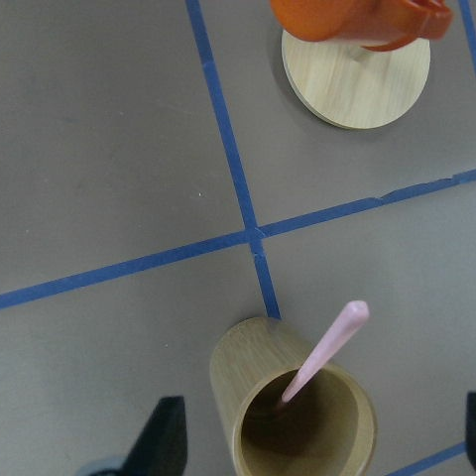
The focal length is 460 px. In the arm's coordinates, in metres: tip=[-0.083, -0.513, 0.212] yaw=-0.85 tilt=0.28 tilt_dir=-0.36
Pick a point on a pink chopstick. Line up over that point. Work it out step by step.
Pink chopstick: pixel (325, 358)
Where the gripper would land: (250, 332)
Gap right in the picture ≈ 0.015 m
Gap up in the picture ≈ 0.005 m, after correcting for the viewing angle (in raw pixels, the point is below the landing spot)
Picture right, in the arm's axes = (cos(yaw), sin(yaw)) = (cos(-0.85), sin(-0.85)) = (0.660, -0.751)
Picture up, in the arm's axes = (-sin(yaw), cos(yaw)) = (0.751, 0.660)
Move = gap right · picture right + gap up · picture up = 0.015 · (0.660, -0.751) + 0.005 · (0.751, 0.660) = (0.014, -0.008) m
New position = tip + move = (-0.083, -0.513) + (0.014, -0.008) = (-0.069, -0.521) m
Length of the move = √(0.014² + (-0.008)²) = 0.016 m
Lined up before the move (within 0.02 m)? 0.016 < 0.02, so yes
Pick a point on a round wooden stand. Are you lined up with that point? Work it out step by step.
Round wooden stand: pixel (358, 88)
Where the gripper would land: (250, 332)
Gap right in the picture ≈ 0.094 m
Gap up in the picture ≈ 0.186 m
Picture right, in the arm's axes = (cos(yaw), sin(yaw)) = (cos(-0.85), sin(-0.85)) = (0.660, -0.751)
Picture up, in the arm's axes = (-sin(yaw), cos(yaw)) = (0.751, 0.660)
Move = gap right · picture right + gap up · picture up = 0.094 · (0.660, -0.751) + 0.186 · (0.751, 0.660) = (0.202, 0.052) m
New position = tip + move = (-0.083, -0.513) + (0.202, 0.052) = (0.119, -0.461) m
Length of the move = √(0.202² + 0.052²) = 0.209 m
Lined up (within 0.02 m)? 0.209 ≥ 0.02, so no
